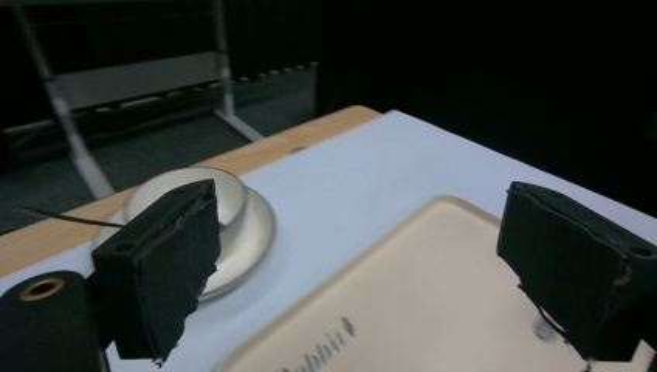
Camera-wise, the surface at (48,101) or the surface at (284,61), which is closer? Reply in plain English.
Between the surface at (48,101) and the surface at (284,61), the one that comes first in depth is the surface at (48,101).

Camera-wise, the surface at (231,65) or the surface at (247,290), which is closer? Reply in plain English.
Between the surface at (231,65) and the surface at (247,290), the one that comes first in depth is the surface at (247,290).

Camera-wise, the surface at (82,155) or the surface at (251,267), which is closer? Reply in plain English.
Between the surface at (82,155) and the surface at (251,267), the one that comes first in depth is the surface at (251,267).

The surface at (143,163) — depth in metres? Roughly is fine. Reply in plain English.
Measured from the camera, the surface at (143,163) is 1.6 meters away.

